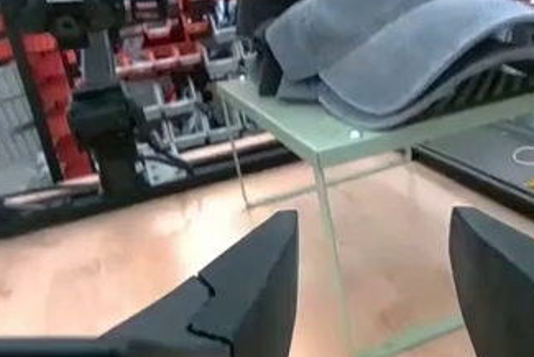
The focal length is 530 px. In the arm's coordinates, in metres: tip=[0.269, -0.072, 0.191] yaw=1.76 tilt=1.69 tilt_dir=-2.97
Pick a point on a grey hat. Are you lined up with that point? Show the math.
Grey hat: pixel (375, 41)
Going straight down, the gripper lands: below the image
Gap right in the image ≈ 0.027 m
Gap up in the image ≈ 0.246 m
Image right, in the arm's axes = (cos(yaw), sin(yaw)) = (cos(1.76), sin(1.76)) = (-0.188, 0.982)
Image up, in the arm's axes = (-sin(yaw), cos(yaw)) = (-0.982, -0.188)
Move = gap right × image right + gap up × image up = 0.027 × (-0.188, 0.982) + 0.246 × (-0.982, -0.188) = (-0.247, -0.020) m
Target = tip + move = (0.269, -0.072) + (-0.247, -0.020) = (0.022, -0.092) m
Length of the move = √((-0.247)² + (-0.020)²) = 0.248 m
Lined up (within 0.02 m)? 0.248 ≥ 0.02, so no
